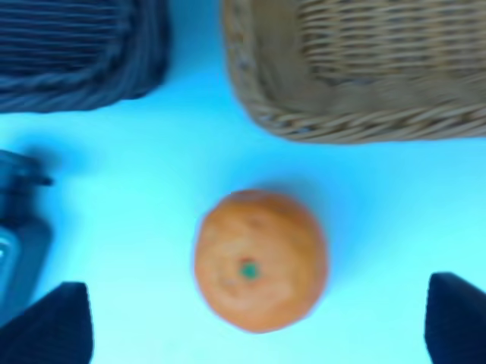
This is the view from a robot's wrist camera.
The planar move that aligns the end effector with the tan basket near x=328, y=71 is 46 millimeters right and 34 millimeters up.
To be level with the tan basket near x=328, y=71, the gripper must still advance 169 millimeters.
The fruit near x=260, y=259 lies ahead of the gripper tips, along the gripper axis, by 97 millimeters.
